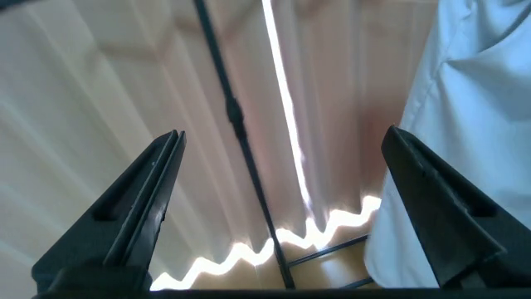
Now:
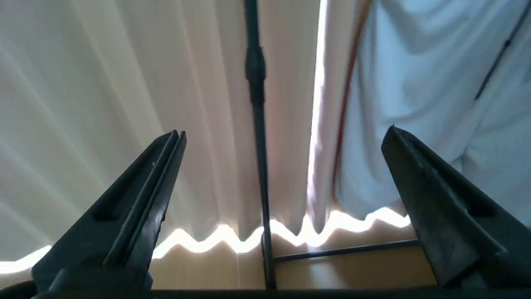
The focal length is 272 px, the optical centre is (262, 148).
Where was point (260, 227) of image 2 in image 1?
[270, 238]
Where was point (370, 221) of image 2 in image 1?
[367, 213]
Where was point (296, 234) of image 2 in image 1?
[303, 237]
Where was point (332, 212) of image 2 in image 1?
[331, 212]
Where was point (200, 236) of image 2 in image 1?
[219, 258]
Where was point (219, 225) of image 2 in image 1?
[234, 244]
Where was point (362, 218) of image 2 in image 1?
[359, 212]
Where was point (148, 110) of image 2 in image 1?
hidden
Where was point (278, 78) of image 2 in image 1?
[255, 110]
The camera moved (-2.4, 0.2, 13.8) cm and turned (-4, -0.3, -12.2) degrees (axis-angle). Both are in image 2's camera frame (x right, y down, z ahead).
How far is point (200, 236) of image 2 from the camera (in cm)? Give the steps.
In image 1: (219, 258)
Lens distortion: small
Corrected for the turn = (219, 258) rotated by (4, 0.3, 12.2) degrees = (202, 226)
Disparity in y = 226 - 236 = -10 px
Pixels from centre = 226 - 148 = 78 px
Depth = (focal length * move down - pixels from centre * move ahead) / disparity = (272 * 0.2 - 78 * 13.8) / (-10) = (54.4 - 1076.4) / (-10) = -1022 / (-10) = 102.2 cm
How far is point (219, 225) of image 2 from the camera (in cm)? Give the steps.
In image 1: (234, 244)
Lens distortion: small
Corrected for the turn = (234, 244) rotated by (4, 0.3, 12.2) degrees = (219, 216)
Disparity in y = 216 - 225 = -9 px, too small to triangulate
Depth ~ 106.1 cm
